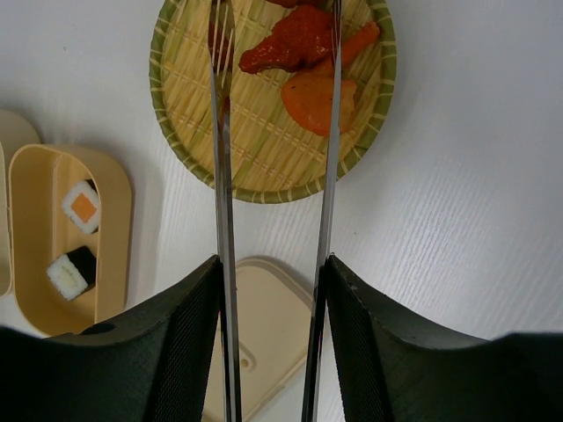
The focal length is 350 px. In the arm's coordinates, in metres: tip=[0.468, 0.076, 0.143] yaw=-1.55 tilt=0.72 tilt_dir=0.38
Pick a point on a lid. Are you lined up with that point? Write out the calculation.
Lid: pixel (18, 134)
Going straight down, the gripper lands at: (320, 210)
Error right in the image ≈ -0.276 m
Error up in the image ≈ 0.055 m
Image right, in the arm's axes = (cos(yaw), sin(yaw)) = (cos(-1.55), sin(-1.55)) = (0.021, -1.000)
Image up, in the arm's axes = (-sin(yaw), cos(yaw)) = (1.000, 0.021)
Move = error right × image right + error up × image up = -0.276 × (0.021, -1.000) + 0.055 × (1.000, 0.021) = (0.049, 0.277) m
Goal = tip + move = (0.468, 0.076) + (0.049, 0.277) = (0.517, 0.353) m
Length of the move = √(0.049² + 0.277²) = 0.281 m
Lined up (within 0.02 m)? 0.281 ≥ 0.02, so no
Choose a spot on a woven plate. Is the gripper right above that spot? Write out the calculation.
Woven plate: pixel (278, 157)
Going straight down, the gripper lands at: (320, 210)
Error right in the image ≈ -0.031 m
Error up in the image ≈ 0.039 m
Image right, in the arm's axes = (cos(yaw), sin(yaw)) = (cos(-1.55), sin(-1.55)) = (0.021, -1.000)
Image up, in the arm's axes = (-sin(yaw), cos(yaw)) = (1.000, 0.021)
Move = error right × image right + error up × image up = -0.031 × (0.021, -1.000) + 0.039 × (1.000, 0.021) = (0.038, 0.032) m
Goal = tip + move = (0.468, 0.076) + (0.038, 0.032) = (0.506, 0.108) m
Length of the move = √(0.038² + 0.032²) = 0.050 m
Lined up (within 0.02 m)? 0.050 ≥ 0.02, so no
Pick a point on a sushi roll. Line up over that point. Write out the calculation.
Sushi roll: pixel (71, 272)
Going straight down, the gripper lands at: (320, 210)
Error right in the image ≈ -0.235 m
Error up in the image ≈ -0.074 m
Image right, in the arm's axes = (cos(yaw), sin(yaw)) = (cos(-1.55), sin(-1.55)) = (0.021, -1.000)
Image up, in the arm's axes = (-sin(yaw), cos(yaw)) = (1.000, 0.021)
Move = error right × image right + error up × image up = -0.235 × (0.021, -1.000) + (-0.074) × (1.000, 0.021) = (-0.079, 0.233) m
Goal = tip + move = (0.468, 0.076) + (-0.079, 0.233) = (0.389, 0.309) m
Length of the move = √((-0.079)² + 0.233²) = 0.246 m
Lined up already (within 0.02 m)? 0.246 ≥ 0.02, so no
